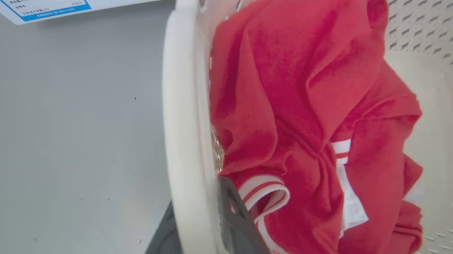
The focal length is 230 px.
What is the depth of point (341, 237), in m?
0.15
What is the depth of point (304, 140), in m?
0.14
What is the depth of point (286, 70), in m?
0.13
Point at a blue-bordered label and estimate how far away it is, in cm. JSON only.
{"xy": [36, 4], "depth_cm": 20.3}
